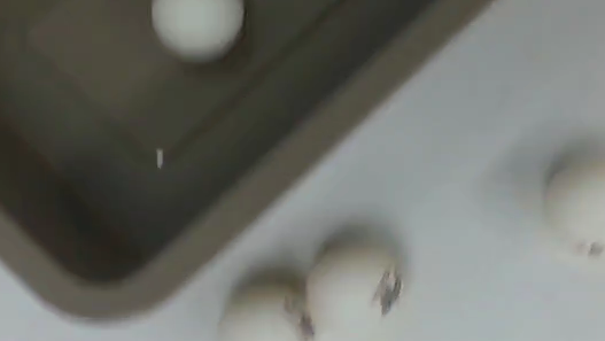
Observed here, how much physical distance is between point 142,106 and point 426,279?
0.506 ft

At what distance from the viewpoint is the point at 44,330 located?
45.7 cm

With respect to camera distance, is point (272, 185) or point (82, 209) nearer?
point (272, 185)

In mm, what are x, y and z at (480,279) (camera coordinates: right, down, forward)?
(76, 47, 453)

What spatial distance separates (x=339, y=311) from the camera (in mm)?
451

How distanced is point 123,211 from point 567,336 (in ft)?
0.66

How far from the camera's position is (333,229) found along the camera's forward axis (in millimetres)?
464

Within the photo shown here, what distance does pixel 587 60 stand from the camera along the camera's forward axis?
483mm

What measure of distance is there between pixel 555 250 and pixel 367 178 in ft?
0.28

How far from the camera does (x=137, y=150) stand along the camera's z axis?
481 mm

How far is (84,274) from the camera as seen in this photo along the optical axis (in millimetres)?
397

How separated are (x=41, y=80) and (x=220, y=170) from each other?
0.10 m

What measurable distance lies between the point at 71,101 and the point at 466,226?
19.3 centimetres

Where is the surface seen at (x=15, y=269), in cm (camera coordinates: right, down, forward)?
(-10.7, 3.7, 37.7)

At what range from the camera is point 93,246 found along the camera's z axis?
464mm

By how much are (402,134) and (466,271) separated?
2.70 inches

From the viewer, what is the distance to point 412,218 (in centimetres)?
46.4

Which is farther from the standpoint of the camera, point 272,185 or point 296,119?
point 296,119

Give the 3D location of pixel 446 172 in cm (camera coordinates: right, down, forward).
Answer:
(6.3, 0.1, 47.0)

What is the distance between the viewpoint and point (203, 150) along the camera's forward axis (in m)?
0.48
